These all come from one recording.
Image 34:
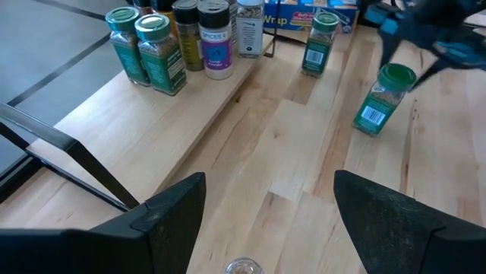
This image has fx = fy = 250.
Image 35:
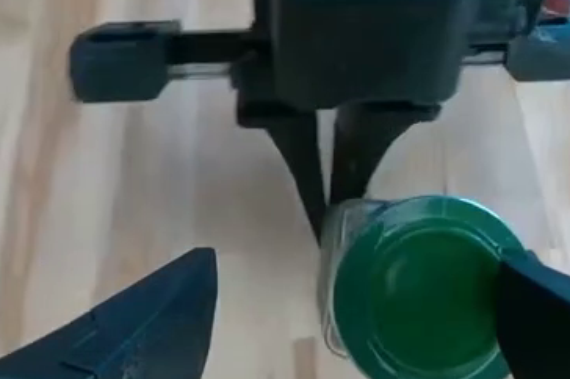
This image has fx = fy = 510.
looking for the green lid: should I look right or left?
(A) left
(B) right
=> B
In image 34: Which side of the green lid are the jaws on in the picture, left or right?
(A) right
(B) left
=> A
